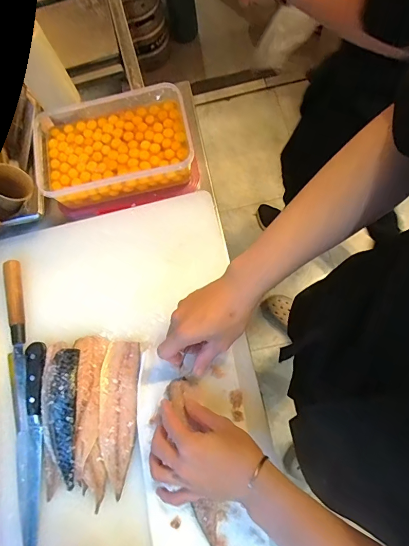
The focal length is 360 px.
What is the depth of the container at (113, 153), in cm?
62.4
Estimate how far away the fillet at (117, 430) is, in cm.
51.8
